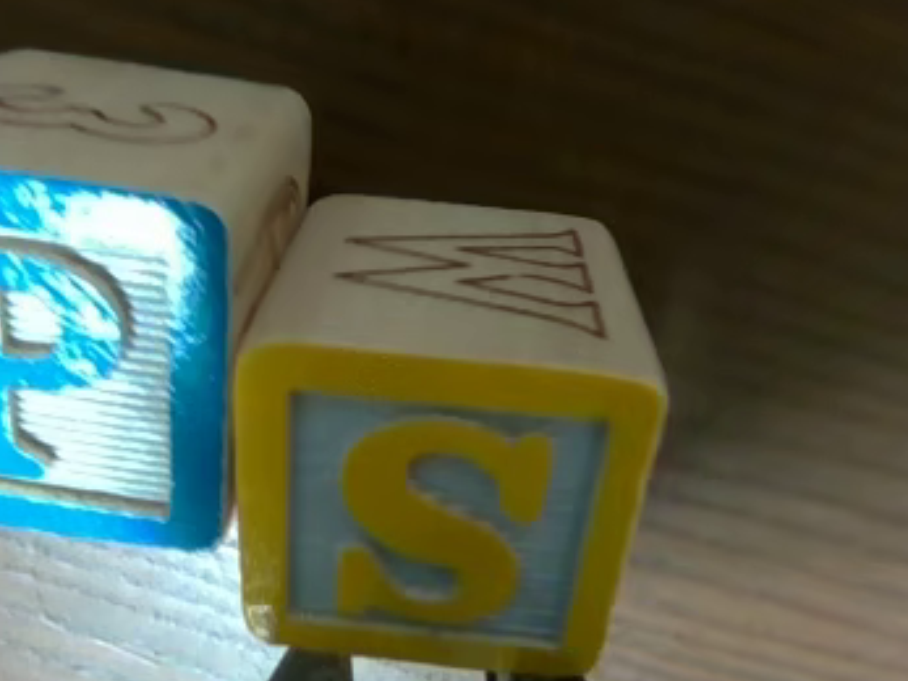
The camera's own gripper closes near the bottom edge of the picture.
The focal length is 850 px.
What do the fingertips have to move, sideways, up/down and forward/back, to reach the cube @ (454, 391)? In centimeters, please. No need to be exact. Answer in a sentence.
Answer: To bring the fingertips to the cube @ (454, 391), the gripper must move 0cm right, 5cm up and 2cm back.
